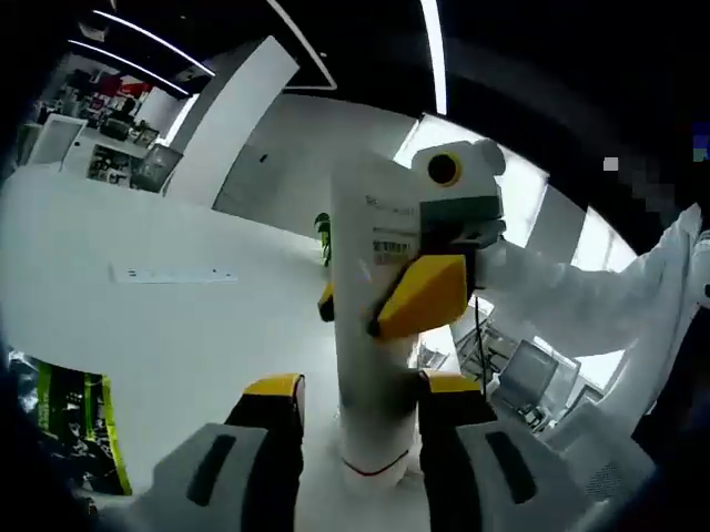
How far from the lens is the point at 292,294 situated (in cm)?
56.1

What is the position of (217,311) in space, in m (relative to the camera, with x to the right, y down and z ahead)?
(-0.226, 0.074, 0.320)

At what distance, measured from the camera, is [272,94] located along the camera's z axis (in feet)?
7.38

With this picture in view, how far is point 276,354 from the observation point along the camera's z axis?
1.031ft

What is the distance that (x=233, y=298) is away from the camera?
0.39 m

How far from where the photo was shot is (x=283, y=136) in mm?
2994

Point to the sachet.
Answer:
(72, 427)

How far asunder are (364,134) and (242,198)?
1.98 metres

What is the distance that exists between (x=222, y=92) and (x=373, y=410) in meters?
2.99

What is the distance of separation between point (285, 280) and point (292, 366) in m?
0.35

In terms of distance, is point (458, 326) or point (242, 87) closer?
point (458, 326)

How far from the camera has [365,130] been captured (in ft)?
8.78

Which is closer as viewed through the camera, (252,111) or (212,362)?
(212,362)

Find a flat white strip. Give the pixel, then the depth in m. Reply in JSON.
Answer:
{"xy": [172, 273], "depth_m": 0.321}

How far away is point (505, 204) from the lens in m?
2.19

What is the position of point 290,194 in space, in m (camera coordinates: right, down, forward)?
(-0.906, -0.941, 2.885)

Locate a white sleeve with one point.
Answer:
(577,310)

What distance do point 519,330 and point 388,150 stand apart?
101.36 inches

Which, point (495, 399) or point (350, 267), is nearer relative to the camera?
point (350, 267)

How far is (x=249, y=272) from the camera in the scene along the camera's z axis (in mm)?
538

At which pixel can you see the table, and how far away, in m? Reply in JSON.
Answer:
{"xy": [178, 333], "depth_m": 0.222}
